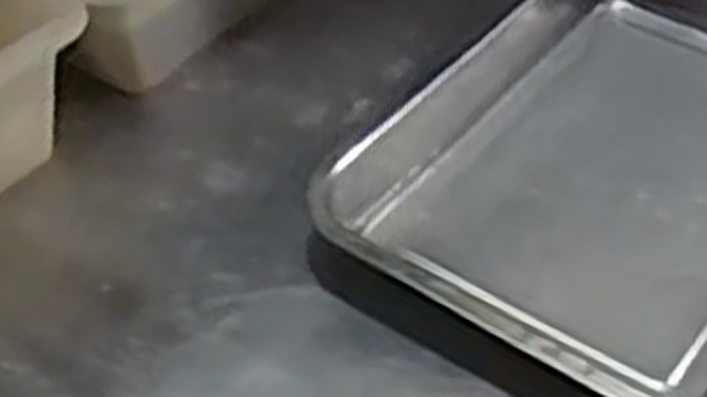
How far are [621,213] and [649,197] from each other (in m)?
0.022

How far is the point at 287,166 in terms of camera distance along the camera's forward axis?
782mm

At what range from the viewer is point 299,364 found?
26.52 inches

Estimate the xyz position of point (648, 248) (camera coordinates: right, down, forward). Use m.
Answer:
(0.162, 0.028, 0.725)

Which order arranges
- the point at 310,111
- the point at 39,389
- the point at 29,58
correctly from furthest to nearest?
the point at 310,111
the point at 29,58
the point at 39,389

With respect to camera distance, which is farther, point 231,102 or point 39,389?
point 231,102

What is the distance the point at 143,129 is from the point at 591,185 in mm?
278

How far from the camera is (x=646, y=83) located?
83.0 cm

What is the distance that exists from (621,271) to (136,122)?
1.041ft

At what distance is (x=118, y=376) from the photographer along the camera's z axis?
0.675 meters

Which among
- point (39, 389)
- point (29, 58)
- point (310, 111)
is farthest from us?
point (310, 111)

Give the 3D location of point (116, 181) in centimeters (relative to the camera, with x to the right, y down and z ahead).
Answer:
(-13.7, -1.0, 78.7)

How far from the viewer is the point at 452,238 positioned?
0.715m

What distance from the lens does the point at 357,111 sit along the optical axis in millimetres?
818

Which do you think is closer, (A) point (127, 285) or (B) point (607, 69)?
(A) point (127, 285)

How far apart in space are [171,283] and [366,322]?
107mm

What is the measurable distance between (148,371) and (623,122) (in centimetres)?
32.2

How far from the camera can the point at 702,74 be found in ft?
2.736

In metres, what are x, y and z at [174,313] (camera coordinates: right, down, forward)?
(-0.092, 0.060, 0.705)

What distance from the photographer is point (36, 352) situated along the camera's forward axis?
2.246 feet

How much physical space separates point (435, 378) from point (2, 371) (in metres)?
0.213

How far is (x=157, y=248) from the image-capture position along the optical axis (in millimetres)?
741

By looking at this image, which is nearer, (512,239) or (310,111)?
(512,239)
